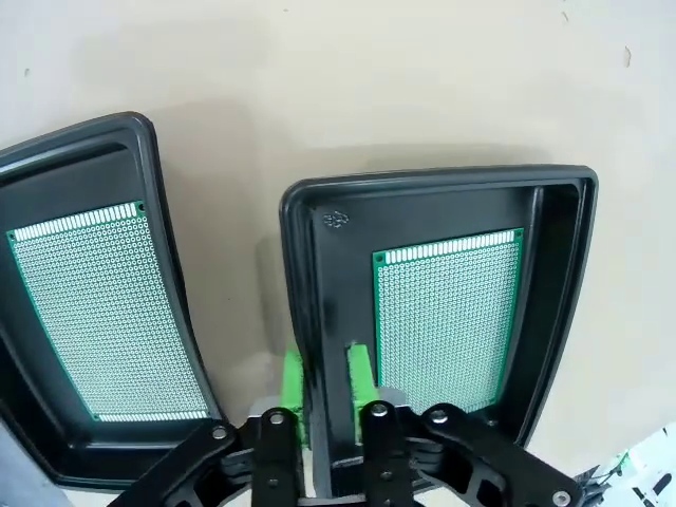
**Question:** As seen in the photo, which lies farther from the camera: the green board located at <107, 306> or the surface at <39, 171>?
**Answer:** The green board located at <107, 306>.

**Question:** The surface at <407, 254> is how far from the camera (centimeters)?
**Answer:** 16.4 centimeters.

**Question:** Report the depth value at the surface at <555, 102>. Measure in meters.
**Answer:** 0.153 meters.

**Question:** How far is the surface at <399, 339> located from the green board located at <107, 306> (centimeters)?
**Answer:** 14.0 centimeters.

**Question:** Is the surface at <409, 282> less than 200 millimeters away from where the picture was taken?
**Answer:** Yes.

